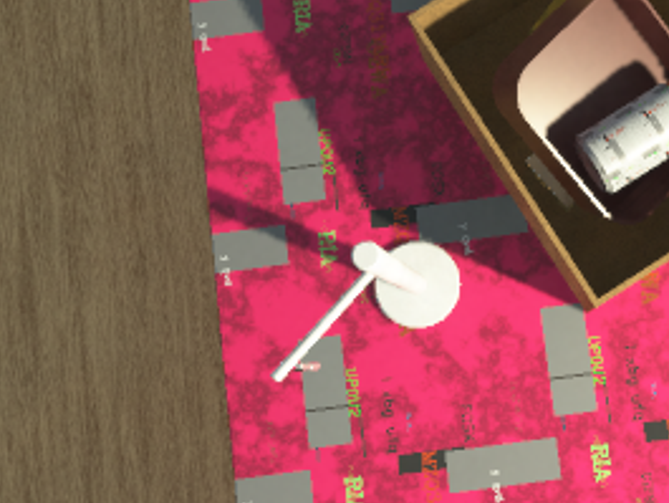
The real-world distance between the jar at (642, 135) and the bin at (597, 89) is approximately 0.10 metres.
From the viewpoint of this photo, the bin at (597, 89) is 1.46 metres away.
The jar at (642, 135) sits 1.39 metres from the camera.
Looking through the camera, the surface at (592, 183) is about 1.49 metres away.
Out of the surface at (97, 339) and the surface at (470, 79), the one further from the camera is the surface at (97, 339).
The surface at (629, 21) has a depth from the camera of 1.45 metres.
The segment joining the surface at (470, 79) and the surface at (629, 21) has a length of 0.25 metres.
